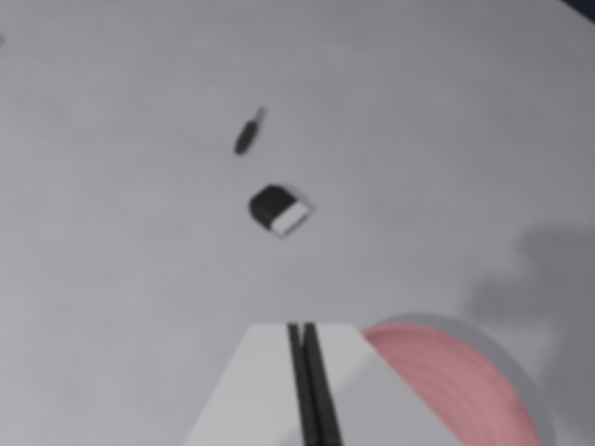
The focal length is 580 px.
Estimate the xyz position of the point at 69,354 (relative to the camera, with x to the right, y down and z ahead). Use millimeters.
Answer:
(-104, 60, 256)

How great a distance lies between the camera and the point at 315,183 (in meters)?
0.357

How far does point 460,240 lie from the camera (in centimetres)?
35.9

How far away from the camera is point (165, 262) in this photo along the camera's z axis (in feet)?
0.976

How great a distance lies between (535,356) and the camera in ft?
1.057

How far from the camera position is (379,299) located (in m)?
0.318

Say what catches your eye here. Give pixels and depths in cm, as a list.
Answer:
- plug (248, 132): 35.7 cm

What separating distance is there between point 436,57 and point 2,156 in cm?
33.0

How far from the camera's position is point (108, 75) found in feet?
1.208

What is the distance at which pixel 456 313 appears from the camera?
0.326 meters

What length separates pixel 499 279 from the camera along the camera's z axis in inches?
13.72

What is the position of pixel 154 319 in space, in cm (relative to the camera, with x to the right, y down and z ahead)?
(-7.0, 4.7, 27.7)
